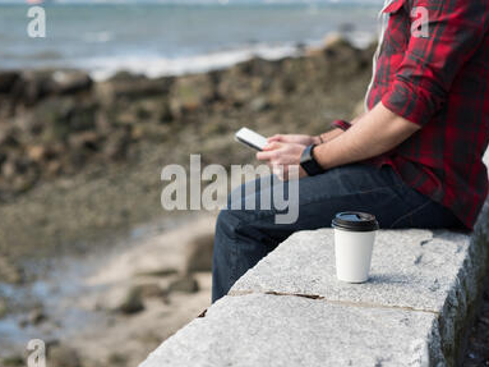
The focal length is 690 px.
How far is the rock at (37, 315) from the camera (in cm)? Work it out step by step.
Edges: (28, 321), (44, 311)
Actual span: about 14.2 cm
Apparent span = sqrt((44 - 28)^2 + (321 - 311)^2) = 19 px
Distance = focal length * actual span / apparent span = 690 * 14.2 / 19 = 515.7 cm
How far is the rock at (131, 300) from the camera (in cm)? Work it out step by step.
Edges: (117, 307), (144, 307)
Actual span: about 19.4 cm
Apparent span = 144 - 117 = 27 px
Distance = focal length * actual span / apparent span = 690 * 19.4 / 27 = 495.8 cm
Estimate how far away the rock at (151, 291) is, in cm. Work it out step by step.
Edges: (134, 291), (164, 289)
Actual span: about 21.8 cm
Apparent span = sqrt((164 - 134)^2 + (291 - 289)^2) = 30 px
Distance = focal length * actual span / apparent span = 690 * 21.8 / 30 = 501.4 cm
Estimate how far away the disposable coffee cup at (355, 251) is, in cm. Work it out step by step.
Edges: (354, 211), (354, 283)
Actual span: about 20.5 cm
Apparent span = 283 - 211 = 72 px
Distance = focal length * actual span / apparent span = 690 * 20.5 / 72 = 196.5 cm
